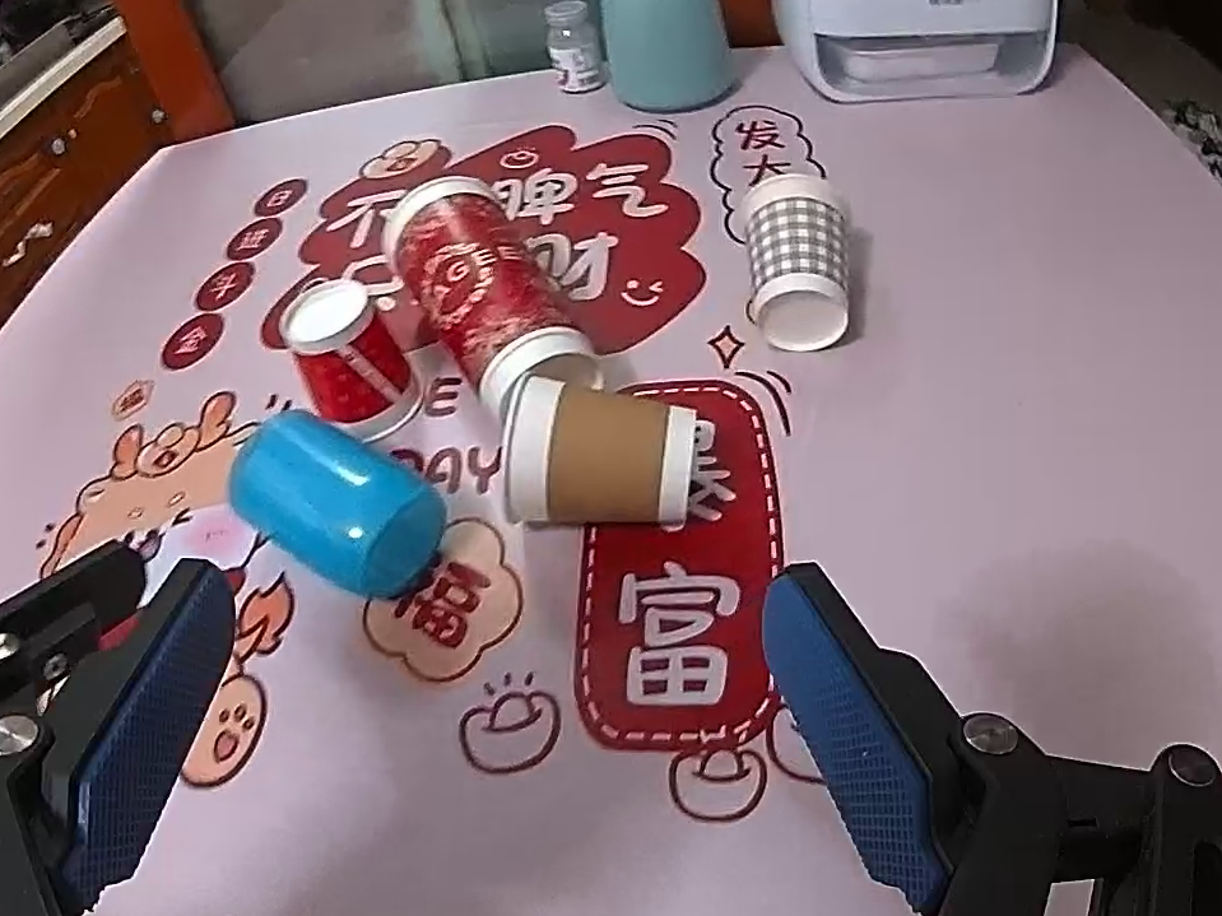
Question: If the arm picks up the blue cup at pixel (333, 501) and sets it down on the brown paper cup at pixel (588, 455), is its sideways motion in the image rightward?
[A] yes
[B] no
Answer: A

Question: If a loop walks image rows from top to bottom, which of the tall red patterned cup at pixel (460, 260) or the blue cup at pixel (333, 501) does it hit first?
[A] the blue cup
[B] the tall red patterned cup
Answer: B

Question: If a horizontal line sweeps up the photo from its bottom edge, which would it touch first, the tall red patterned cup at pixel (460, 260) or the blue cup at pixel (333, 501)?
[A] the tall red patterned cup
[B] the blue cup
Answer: B

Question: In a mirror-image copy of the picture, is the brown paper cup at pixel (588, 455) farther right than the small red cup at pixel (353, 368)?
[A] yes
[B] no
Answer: B

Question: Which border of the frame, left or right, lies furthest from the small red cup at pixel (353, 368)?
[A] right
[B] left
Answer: A

